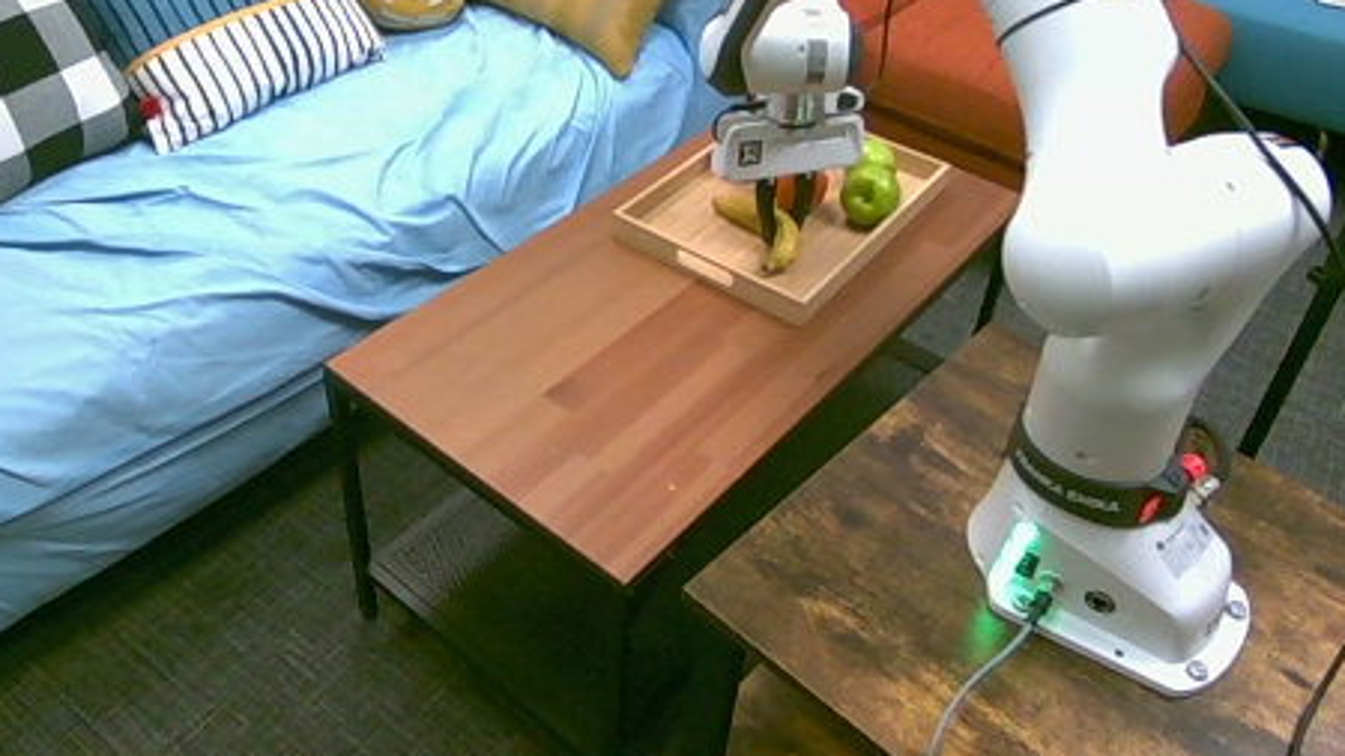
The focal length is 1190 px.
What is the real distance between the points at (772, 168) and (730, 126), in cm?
8.1
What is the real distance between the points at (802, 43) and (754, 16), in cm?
10.0
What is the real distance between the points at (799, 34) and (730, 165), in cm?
20.6
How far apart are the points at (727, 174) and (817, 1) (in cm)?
23.7
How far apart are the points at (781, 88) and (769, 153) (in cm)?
15.2
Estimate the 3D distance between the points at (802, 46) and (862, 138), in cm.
24.0
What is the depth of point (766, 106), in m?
1.431
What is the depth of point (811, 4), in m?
1.327
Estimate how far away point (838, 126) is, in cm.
147.3
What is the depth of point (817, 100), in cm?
141.7
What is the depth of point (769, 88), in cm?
131.2
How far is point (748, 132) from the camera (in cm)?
143.1
